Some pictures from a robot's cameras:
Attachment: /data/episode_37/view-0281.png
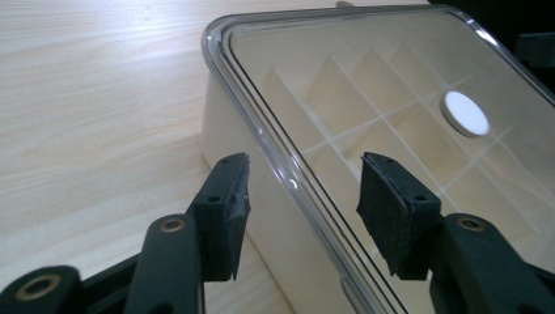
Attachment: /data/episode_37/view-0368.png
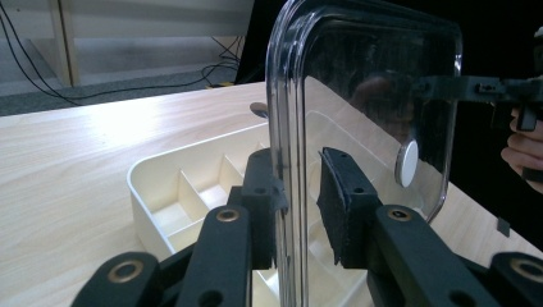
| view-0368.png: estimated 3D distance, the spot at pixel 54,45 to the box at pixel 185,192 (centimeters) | 137.4 |
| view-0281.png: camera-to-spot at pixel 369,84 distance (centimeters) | 26.2 |
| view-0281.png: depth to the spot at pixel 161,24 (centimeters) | 24.3 |
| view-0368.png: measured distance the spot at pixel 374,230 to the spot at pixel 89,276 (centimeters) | 26.5 |
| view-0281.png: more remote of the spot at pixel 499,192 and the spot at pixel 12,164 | spot at pixel 499,192 |
